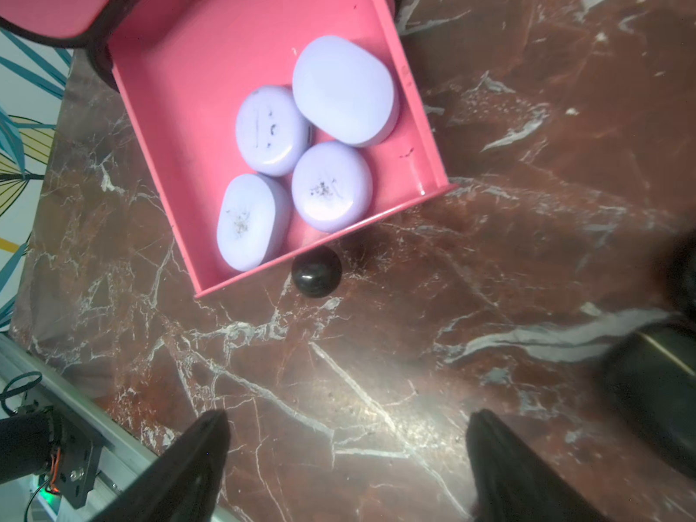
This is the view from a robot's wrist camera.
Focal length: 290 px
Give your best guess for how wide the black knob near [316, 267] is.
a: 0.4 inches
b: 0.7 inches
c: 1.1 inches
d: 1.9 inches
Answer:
c
